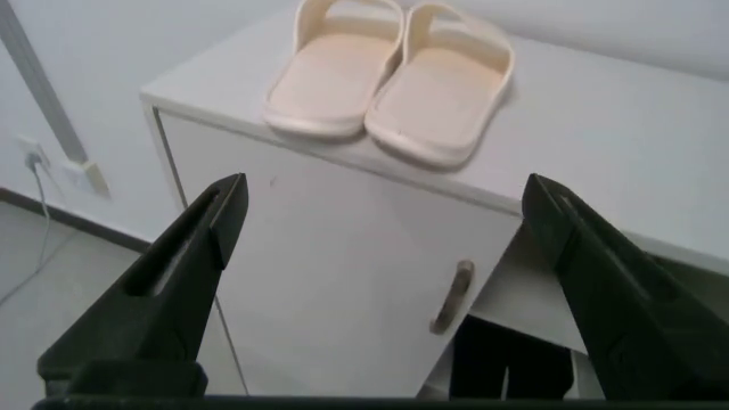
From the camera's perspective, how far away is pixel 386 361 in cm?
45.1

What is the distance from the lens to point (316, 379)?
0.566m

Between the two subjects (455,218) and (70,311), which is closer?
(455,218)

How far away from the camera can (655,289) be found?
0.268 feet

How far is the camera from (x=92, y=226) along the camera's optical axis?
107.8 centimetres

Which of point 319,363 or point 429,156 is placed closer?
point 429,156

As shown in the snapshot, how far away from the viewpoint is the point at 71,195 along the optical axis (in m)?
1.030

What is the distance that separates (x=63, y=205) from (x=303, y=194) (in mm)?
1129

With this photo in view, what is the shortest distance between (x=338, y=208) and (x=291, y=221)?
55mm

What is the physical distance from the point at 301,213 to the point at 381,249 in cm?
7.8

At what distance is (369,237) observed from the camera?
32.4 cm

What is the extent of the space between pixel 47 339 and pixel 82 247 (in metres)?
0.276

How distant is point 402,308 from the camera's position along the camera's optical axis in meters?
0.372

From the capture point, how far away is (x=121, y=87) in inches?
28.35

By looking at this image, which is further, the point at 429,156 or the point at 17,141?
the point at 17,141

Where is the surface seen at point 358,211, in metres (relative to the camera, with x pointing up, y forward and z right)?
(-0.007, 0.309, -0.004)

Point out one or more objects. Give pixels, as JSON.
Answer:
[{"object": "metal handle", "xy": [452, 298]}]

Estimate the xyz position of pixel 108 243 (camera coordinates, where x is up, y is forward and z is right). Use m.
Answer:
(-0.121, 1.095, -0.753)
